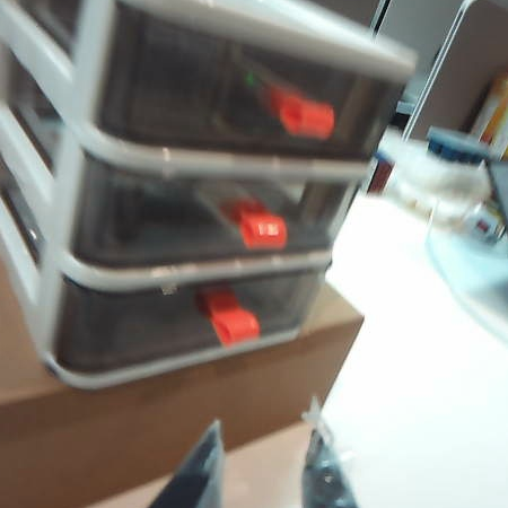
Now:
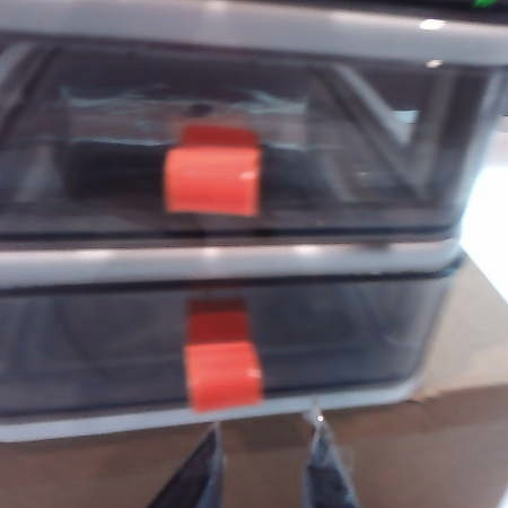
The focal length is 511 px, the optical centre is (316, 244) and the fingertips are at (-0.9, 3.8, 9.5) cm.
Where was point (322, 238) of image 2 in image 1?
[283, 254]
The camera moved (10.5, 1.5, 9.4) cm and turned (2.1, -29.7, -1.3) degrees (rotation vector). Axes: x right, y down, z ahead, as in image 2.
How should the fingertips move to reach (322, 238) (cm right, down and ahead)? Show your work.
Same point in image 1: (283, 254)
Lens distortion: small
With the camera's turn undone = (283, 254) rotated by (-2.1, 29.7, 1.3) degrees = (565, 278)
Disparity in x = 565 - 322 = 243 px
Pixels from centre = 565 - 316 = 249 px
Depth = (focal length * move right - pixels from centre * move ahead) / disparity = (511 * 10.5 - 249 * 9.4) / 243 = (5365.5 - 2340.6) / 243 = 3024.9 / 243 = 12.4 cm
Right of the camera = (x - centre x) * depth / focal length = (322 - 316) * 12.4 / 511 = 0.1 cm
Down from the camera = (y - centre y) * depth / focal length = (238 - 244) * 12.4 / 511 = -0.1 cm
From the fingertips = (right, down, depth) - fingertips = (0.1, -0.1, 12.4) - (-0.9, 3.8, 9.5) = (1.0, -3.9, 2.9) cm
Between the fingers? no
